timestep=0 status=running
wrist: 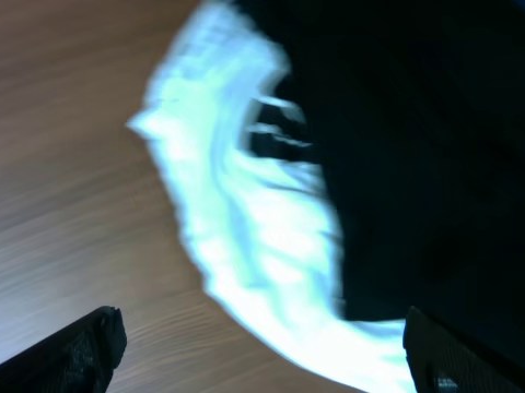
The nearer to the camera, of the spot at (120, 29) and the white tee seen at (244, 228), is the white tee seen at (244, 228).
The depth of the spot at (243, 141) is 11.2 inches.
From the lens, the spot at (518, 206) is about 11.1 inches away.
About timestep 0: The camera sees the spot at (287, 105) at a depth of 11.5 inches.
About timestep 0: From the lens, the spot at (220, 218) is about 10.8 inches away.
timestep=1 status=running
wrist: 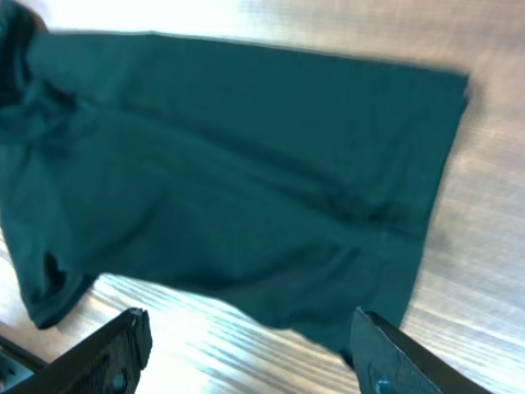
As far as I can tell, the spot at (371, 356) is 3.3 inches from the camera.
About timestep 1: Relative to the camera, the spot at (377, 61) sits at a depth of 12.5 inches.
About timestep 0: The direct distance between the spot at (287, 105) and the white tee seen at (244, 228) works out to 4.2 inches.
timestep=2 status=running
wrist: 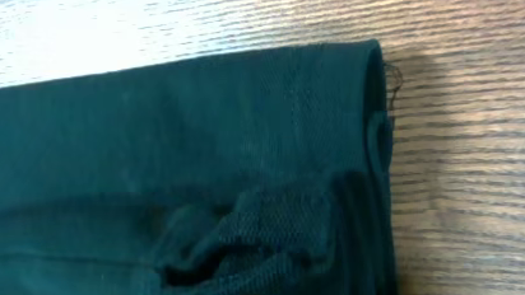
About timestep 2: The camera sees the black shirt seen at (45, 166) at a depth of 6.4 inches.
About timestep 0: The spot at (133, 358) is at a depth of 10.5 inches.
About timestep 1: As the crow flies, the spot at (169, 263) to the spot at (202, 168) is 4.2 inches.
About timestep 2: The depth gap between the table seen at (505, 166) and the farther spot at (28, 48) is 3.0 inches.
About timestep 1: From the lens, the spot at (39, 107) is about 15.3 inches away.
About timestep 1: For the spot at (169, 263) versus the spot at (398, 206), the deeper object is the spot at (169, 263).
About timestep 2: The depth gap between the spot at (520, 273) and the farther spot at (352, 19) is 0.9 inches.
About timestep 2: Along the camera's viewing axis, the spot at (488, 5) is 4.3 inches out.
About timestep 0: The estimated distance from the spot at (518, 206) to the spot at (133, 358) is 12.8 inches.
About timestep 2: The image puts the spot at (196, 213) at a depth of 5.1 inches.
